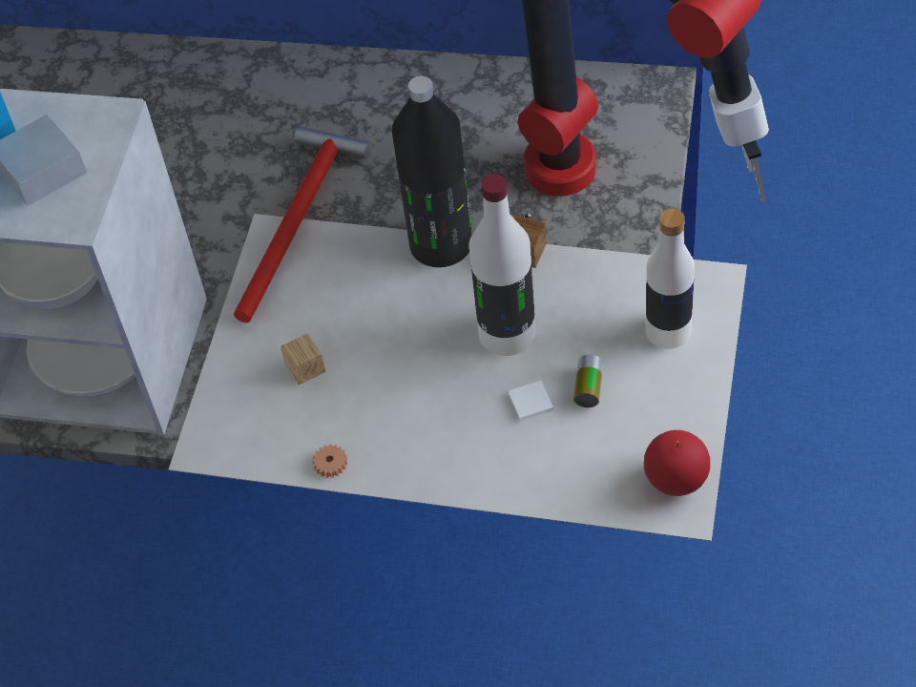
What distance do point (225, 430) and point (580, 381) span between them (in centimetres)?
46.4

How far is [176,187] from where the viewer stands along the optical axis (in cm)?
257.2

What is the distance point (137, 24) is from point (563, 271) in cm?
81.5

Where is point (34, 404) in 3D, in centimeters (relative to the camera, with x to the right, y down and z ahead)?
(-55.8, 8.0, 235.5)

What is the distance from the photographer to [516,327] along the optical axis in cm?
230.5

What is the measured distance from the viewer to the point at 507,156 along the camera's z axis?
100.79 inches

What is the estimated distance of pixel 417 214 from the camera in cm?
236.4

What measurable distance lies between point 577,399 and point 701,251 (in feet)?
4.34

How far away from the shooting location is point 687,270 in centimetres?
222.4

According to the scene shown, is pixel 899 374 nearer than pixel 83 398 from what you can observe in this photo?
No

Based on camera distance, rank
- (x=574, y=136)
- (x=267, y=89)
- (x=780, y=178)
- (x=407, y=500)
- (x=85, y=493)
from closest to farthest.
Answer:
1. (x=407, y=500)
2. (x=574, y=136)
3. (x=267, y=89)
4. (x=85, y=493)
5. (x=780, y=178)

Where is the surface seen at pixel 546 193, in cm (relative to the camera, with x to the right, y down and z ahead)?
(12.4, -21.1, 250.5)

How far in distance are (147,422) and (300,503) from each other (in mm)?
966

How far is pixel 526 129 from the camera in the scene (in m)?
2.44

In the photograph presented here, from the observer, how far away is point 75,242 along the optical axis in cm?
201.1

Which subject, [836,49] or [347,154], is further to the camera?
[836,49]

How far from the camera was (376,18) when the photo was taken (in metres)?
2.66
